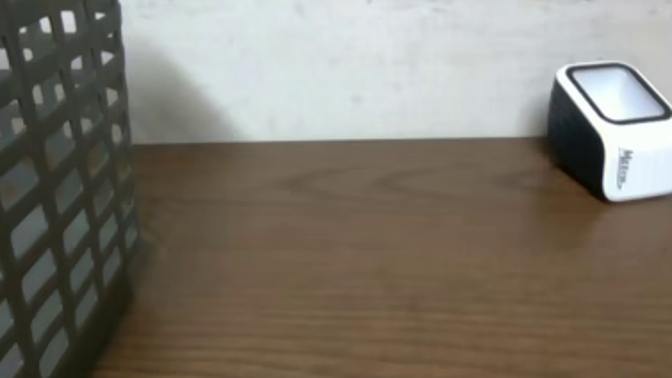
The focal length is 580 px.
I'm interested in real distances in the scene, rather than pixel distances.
distance between the spot at x=642, y=218 and the spot at x=576, y=188 - 66 mm
the spot at x=49, y=328 distance from the spot at x=343, y=141 - 405 mm
the spot at x=45, y=177 → the spot at x=608, y=248 length - 381 mm
depth reading for the spot at x=576, y=188 - 521 mm
further back: the spot at x=663, y=86 or the spot at x=642, y=218 - the spot at x=663, y=86
the spot at x=608, y=248 distance from viewpoint - 432 mm
